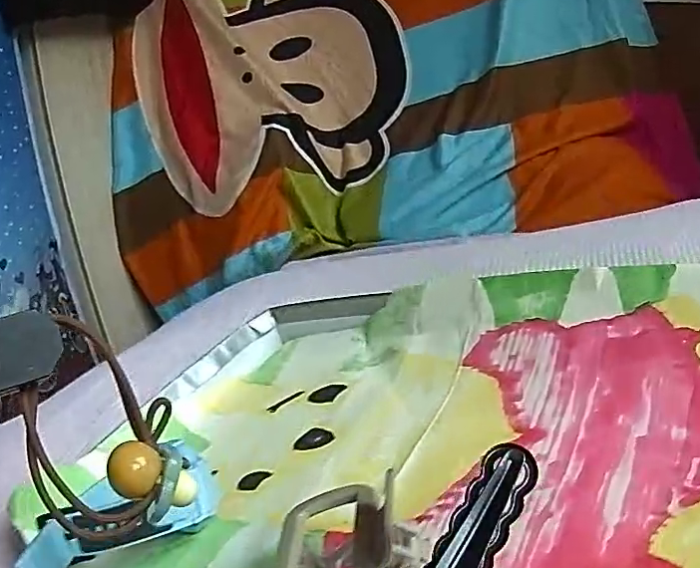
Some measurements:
**Question:** Along the viewing direction, how far away is the spot at pixel (659,103)? Reply in plain English.
**Answer:** From where the picture was taken, the spot at pixel (659,103) is about 1.255 metres away.

**Question:** Estimate the true distance between the spot at pixel (488,229) and the spot at pixel (104,467). Reply in plain English.
**Answer:** Taking depth into account, the spot at pixel (488,229) and the spot at pixel (104,467) are 0.951 metres apart.

**Question:** does the camera sit more than 0.42 metres from the spot at pixel (104,467)
**Answer:** no

**Question:** From the camera's point of view, which is nearer: the spot at pixel (488,229) or the spot at pixel (200,442)? Reply in plain English.
**Answer:** Measured from the camera, the closer of the spot at pixel (488,229) and the spot at pixel (200,442) is the spot at pixel (200,442).

